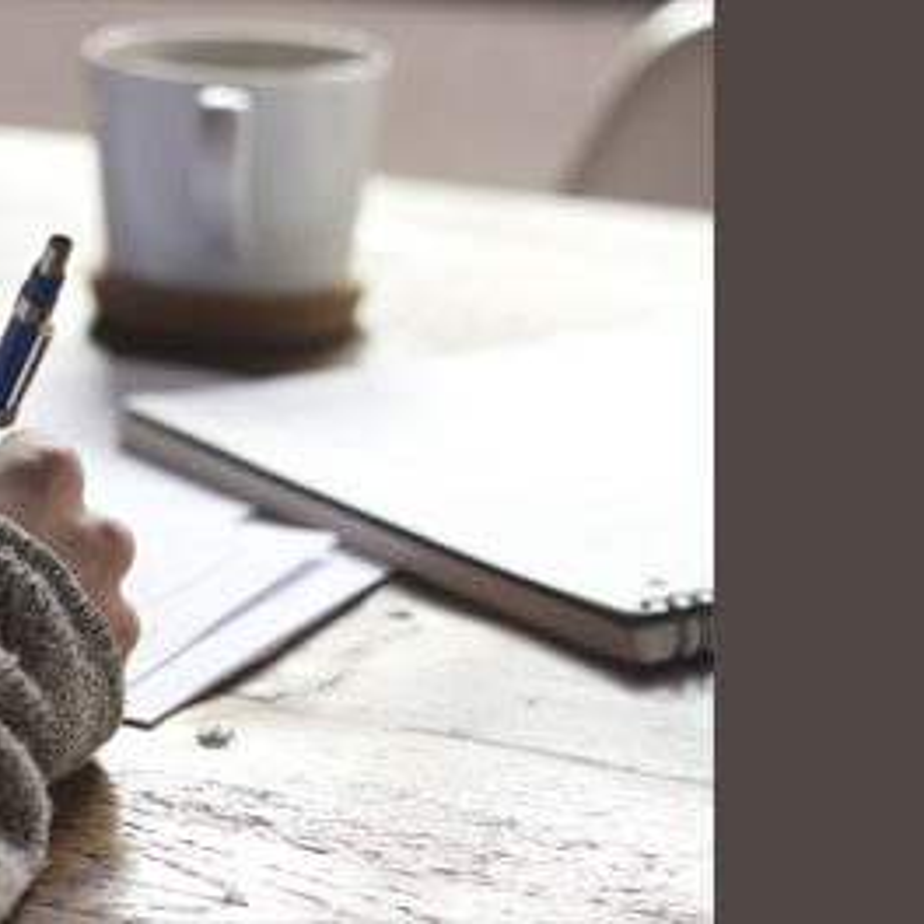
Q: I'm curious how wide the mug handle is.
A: 17 millimetres
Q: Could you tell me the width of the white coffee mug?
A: 85 millimetres
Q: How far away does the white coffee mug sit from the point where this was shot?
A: 1064 millimetres
